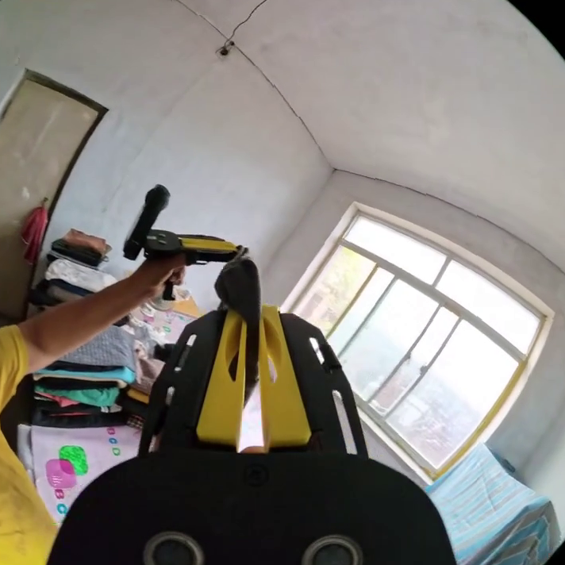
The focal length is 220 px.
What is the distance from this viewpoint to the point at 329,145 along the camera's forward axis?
9.528ft

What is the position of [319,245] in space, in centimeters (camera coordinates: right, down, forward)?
(53.1, -52.5, 317.2)

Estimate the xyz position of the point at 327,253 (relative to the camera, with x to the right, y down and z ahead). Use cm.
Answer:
(66.6, -42.8, 328.4)

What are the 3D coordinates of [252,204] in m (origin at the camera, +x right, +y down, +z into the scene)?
(-0.378, -1.054, 2.902)

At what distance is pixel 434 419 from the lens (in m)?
1.908

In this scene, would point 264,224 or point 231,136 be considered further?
point 264,224

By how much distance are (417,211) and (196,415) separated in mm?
3171

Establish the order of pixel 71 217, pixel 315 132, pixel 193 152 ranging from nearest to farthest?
pixel 71 217
pixel 193 152
pixel 315 132

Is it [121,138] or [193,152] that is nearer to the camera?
[121,138]

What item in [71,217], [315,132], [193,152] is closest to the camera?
[71,217]

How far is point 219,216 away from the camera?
8.813ft

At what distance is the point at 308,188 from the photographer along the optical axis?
10.987ft

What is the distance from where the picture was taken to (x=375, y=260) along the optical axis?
9.607 ft

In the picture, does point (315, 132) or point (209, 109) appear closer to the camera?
point (209, 109)

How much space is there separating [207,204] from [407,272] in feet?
8.563

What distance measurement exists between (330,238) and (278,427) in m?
3.252

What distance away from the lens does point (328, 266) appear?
330.5 cm

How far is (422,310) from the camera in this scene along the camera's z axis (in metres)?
2.416

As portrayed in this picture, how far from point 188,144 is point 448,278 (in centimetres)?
334.4

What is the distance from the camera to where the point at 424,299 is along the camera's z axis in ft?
7.990

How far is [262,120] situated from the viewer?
244.3 centimetres

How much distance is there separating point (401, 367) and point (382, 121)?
2.681 m

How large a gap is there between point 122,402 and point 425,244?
3.391 meters
